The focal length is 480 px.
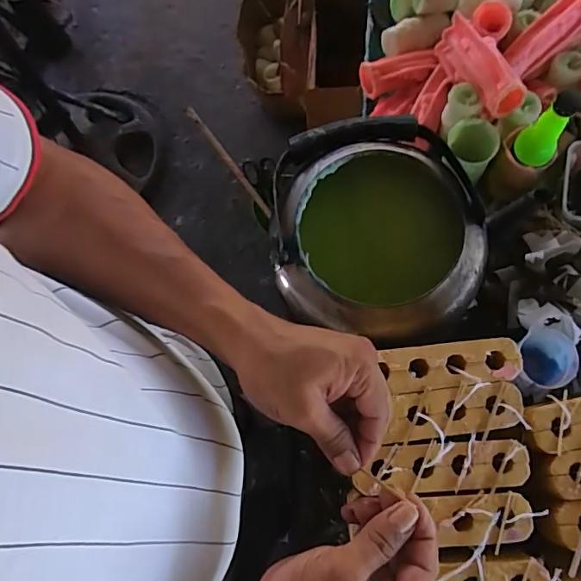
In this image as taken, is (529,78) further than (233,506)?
Yes

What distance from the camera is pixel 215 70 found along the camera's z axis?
66.17 inches

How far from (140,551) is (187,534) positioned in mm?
37

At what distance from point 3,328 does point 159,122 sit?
1486 mm

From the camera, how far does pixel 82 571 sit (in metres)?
0.236

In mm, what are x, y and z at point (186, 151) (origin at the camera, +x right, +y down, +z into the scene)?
(-304, -414, 1591)

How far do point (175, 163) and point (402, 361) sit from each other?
4.344 feet

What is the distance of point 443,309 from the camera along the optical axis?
1.653 feet

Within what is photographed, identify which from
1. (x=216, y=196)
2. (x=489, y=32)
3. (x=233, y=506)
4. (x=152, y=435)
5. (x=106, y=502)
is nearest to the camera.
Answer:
(x=106, y=502)

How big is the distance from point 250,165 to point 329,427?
45.31 inches

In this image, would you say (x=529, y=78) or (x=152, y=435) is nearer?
(x=152, y=435)

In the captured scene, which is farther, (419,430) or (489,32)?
(489,32)

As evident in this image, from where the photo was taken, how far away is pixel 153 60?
1742 mm

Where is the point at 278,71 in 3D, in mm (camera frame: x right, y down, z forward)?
(-21, -619, 1484)

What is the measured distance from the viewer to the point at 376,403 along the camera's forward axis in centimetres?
31.0

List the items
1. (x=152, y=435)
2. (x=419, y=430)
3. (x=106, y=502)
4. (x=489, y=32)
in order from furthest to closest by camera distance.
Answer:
(x=489, y=32)
(x=419, y=430)
(x=152, y=435)
(x=106, y=502)

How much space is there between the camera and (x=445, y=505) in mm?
395

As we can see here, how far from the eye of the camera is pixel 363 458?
0.314 metres

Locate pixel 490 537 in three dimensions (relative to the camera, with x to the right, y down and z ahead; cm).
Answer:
(17.6, 21.8, 38.1)

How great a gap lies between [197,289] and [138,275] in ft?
0.161

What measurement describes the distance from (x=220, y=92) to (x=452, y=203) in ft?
4.092

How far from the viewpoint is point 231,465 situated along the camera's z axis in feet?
1.156

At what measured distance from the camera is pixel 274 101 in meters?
1.488
